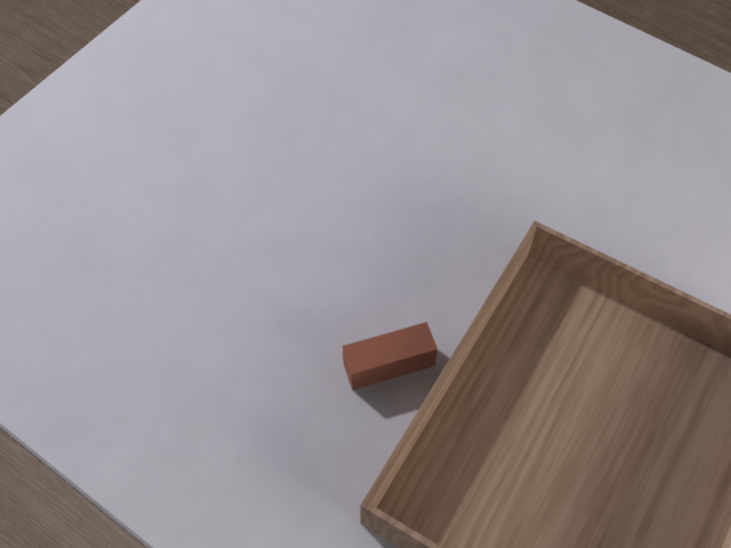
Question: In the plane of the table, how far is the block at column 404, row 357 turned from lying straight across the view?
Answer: Around 18°

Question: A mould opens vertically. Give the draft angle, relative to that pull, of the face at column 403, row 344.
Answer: Around 90°

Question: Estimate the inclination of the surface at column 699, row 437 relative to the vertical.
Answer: Around 90°

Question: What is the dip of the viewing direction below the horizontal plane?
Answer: Around 60°

